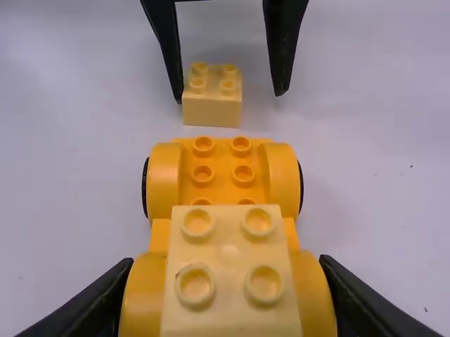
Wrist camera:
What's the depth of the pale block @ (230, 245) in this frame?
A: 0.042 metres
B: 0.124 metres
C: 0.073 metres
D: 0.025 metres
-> C
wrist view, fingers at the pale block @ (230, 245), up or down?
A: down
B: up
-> B
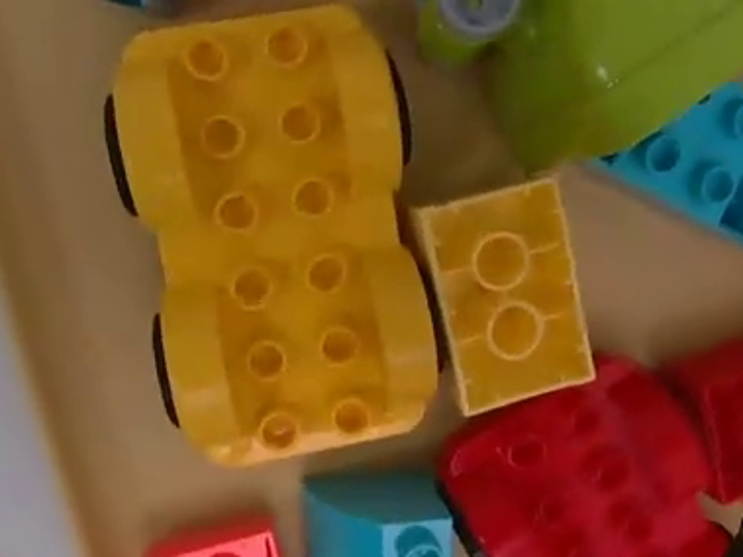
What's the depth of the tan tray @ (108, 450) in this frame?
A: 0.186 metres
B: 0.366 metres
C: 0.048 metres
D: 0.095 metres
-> A
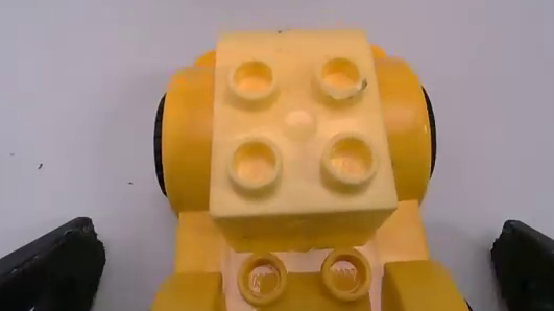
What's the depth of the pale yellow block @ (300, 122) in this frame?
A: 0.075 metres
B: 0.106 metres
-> A
